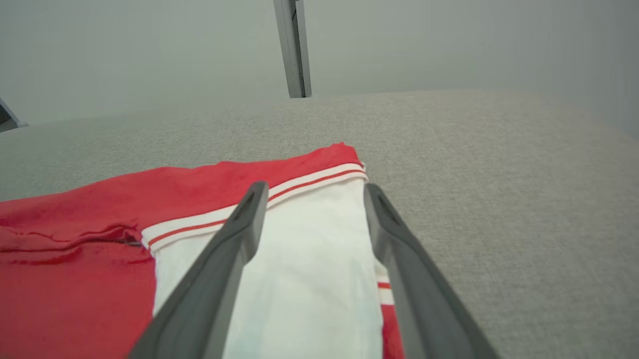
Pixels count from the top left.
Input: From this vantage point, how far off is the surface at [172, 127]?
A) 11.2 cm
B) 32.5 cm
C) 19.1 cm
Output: B
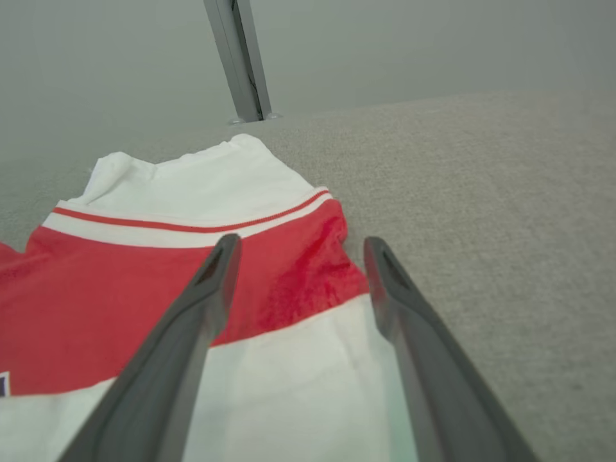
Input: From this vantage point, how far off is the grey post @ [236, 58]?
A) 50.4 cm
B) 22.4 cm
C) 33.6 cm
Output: A
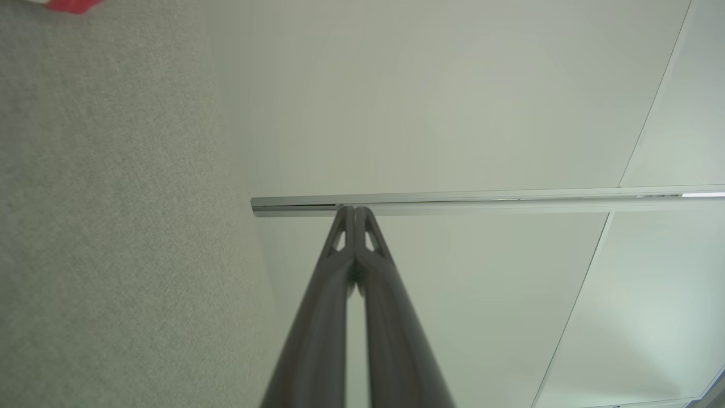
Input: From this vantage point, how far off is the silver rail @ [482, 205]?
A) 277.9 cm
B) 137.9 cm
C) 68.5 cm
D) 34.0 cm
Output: C
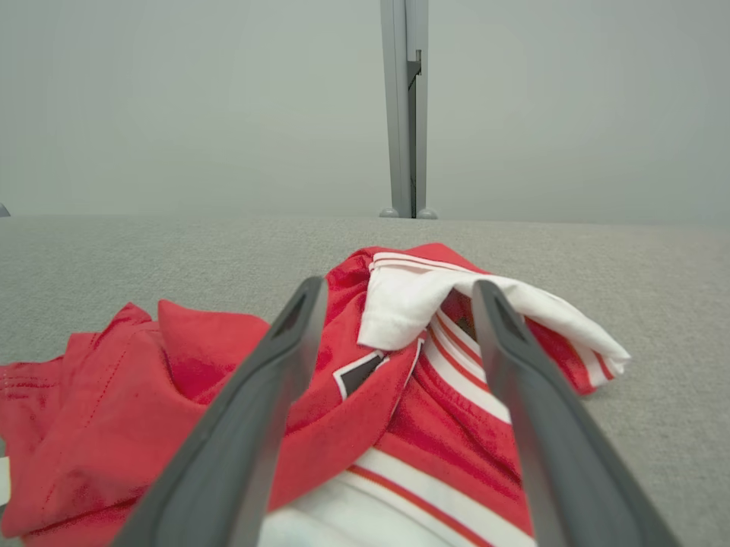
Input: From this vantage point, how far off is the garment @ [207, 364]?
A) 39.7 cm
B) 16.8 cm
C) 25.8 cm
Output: B
